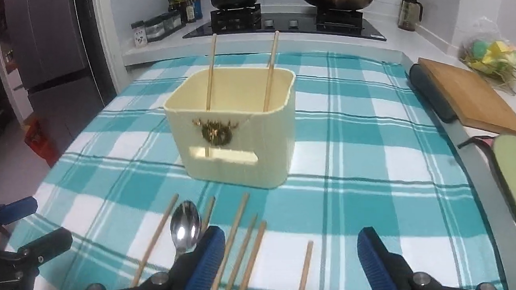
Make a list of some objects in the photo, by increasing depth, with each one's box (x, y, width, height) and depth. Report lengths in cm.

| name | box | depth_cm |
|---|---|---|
| metal spoon | [170, 200, 31, 57] | 26.7 |
| cream plastic basket | [164, 67, 132, 121] | 28.3 |
| black gas stove | [183, 4, 203, 37] | 85.2 |

